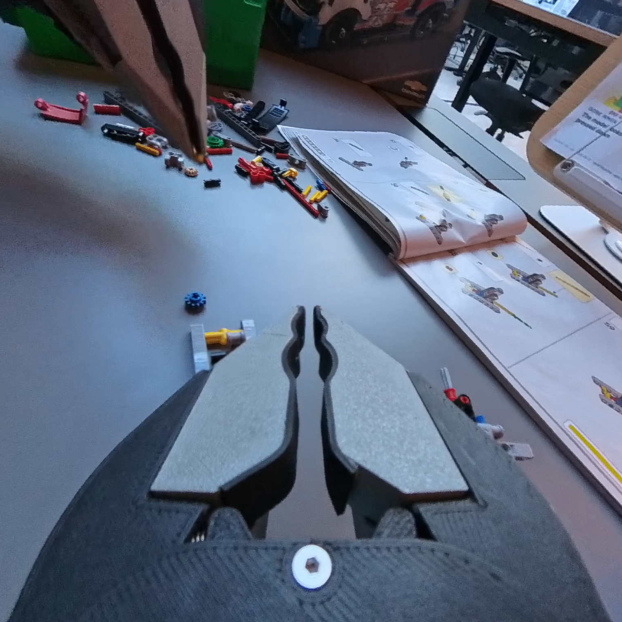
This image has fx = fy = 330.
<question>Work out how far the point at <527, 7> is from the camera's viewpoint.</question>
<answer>About 1.624 m</answer>
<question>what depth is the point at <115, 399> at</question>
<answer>About 0.173 m</answer>
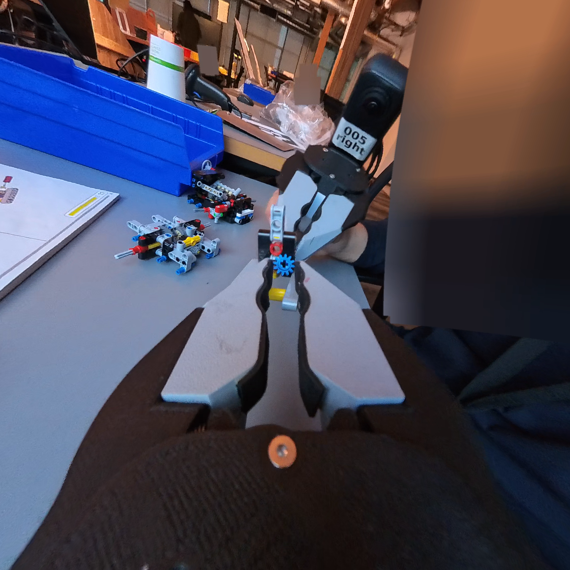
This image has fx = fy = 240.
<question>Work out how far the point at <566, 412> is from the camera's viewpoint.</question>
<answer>About 0.185 m</answer>
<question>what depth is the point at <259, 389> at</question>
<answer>About 0.075 m</answer>
